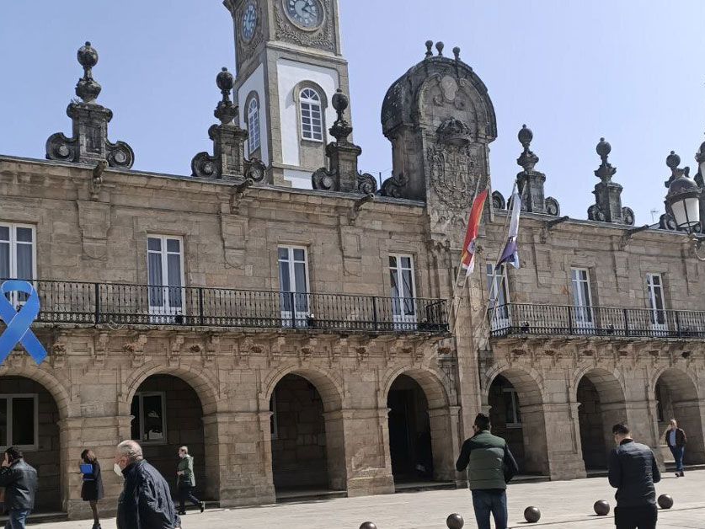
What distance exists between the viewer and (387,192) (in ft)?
77.6

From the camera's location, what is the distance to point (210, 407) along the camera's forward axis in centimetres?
2013

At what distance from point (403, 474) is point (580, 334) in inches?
237

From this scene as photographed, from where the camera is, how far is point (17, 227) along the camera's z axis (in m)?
19.0

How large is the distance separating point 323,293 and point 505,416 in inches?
327

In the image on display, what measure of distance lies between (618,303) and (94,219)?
14.7 metres

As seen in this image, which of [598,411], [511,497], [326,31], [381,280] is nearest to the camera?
[511,497]

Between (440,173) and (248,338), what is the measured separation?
279 inches

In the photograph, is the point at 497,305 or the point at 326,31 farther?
the point at 326,31

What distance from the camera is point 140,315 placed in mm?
18647

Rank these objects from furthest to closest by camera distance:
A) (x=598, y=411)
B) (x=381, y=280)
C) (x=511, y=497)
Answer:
(x=598, y=411) → (x=381, y=280) → (x=511, y=497)

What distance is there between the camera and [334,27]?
35697mm

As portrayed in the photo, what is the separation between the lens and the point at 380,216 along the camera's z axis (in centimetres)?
2310

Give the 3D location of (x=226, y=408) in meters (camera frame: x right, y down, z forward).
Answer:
(-2.63, 3.02, 19.86)

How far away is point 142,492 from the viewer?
6.57 metres

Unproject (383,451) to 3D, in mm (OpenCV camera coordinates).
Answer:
(717, 4284, 21582)

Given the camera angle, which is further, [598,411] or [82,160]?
[598,411]

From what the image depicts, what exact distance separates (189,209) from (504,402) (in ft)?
37.5

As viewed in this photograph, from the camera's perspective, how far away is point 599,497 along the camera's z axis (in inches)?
687

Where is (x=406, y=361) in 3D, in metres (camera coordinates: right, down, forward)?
(1.29, 2.32, 22.44)

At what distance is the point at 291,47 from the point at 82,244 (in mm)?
16463

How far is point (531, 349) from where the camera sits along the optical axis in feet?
79.3

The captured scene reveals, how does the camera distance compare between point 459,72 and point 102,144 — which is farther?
point 459,72
